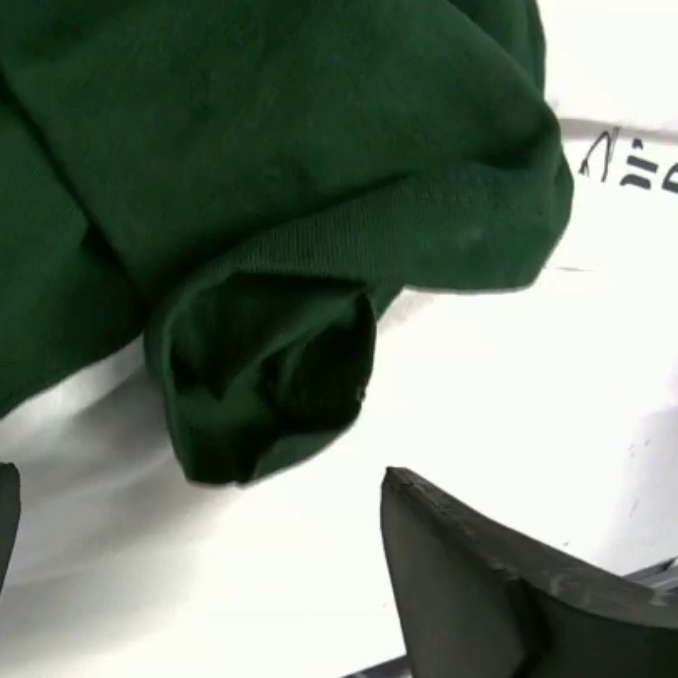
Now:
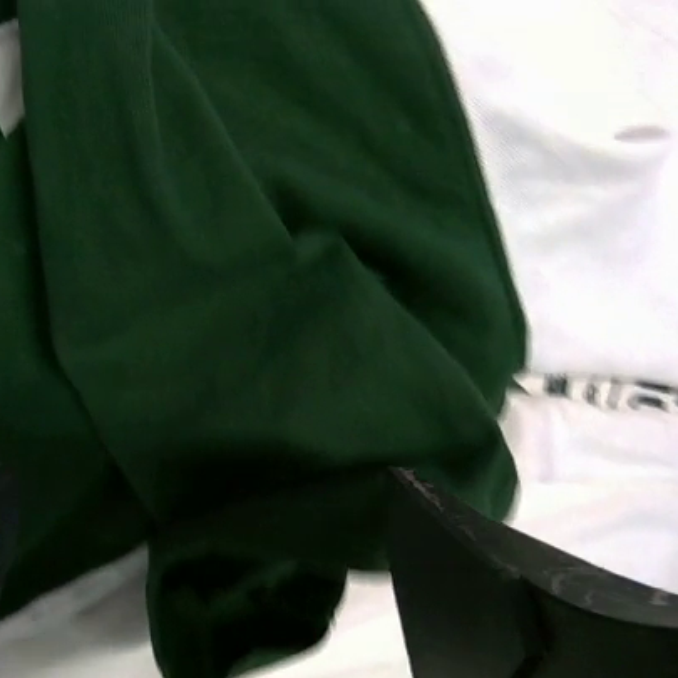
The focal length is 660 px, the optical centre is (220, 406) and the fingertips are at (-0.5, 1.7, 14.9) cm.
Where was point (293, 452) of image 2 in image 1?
[312, 172]
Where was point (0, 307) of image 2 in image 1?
out of view
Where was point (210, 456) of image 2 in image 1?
[211, 191]
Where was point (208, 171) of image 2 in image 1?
out of view
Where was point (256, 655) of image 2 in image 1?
[285, 444]
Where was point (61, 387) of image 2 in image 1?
[15, 123]
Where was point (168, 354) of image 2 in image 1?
[147, 60]
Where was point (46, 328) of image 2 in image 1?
out of view
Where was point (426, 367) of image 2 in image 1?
[458, 51]
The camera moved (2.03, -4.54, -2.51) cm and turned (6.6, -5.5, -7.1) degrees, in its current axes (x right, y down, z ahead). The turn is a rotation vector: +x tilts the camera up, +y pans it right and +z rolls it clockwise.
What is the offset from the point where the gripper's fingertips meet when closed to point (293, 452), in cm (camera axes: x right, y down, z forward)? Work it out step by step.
Match in image 1: (312, 172)
Lens distortion: small
Without the rotation = (312, 172) rotated by (-6.6, 5.5, 7.1) degrees = (397, 267)
Parallax in y = 267 - 452 = -185 px
Pixels from centre = 267 - 406 = -139 px
Depth = (focal length * move down - pixels from centre * move ahead) / parallax = (660 * (-4.54) - (-139) * (-2.51)) / (-185) = (-2996.4 - 348.89) / (-185) = -3345.29 / (-185) = 18.1 cm
Right of the camera = (x - centre x) * depth / focal length = (293 - 220) * 18.1 / 660 = 2.0 cm
Down from the camera = (y - centre y) * depth / focal length = (452 - 406) * 18.1 / 660 = 1.3 cm
From the fingertips = (right, down, depth) - fingertips = (2.0, 1.3, 18.1) - (-0.5, 1.7, 14.9) = (2.5, -0.4, 3.2) cm
If I closed now, would that point be between the fingertips? no
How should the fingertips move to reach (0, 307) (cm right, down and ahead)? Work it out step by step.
Match in image 1: out of view, so can't triangulate
Depth: about 16.9 cm
Right of the camera = (x - centre x) * depth / focal length = (0 - 220) * 16.9 / 660 = -5.6 cm
Down from the camera = (y - centre y) * depth / focal length = (307 - 406) * 16.9 / 660 = -2.5 cm
From the fingertips = (right, down, depth) - fingertips = (-5.6, -2.5, 16.9) - (-0.5, 1.7, 14.9) = (-5.1, -4.2, 2.0) cm
If I closed now, would that point be between the fingertips? no
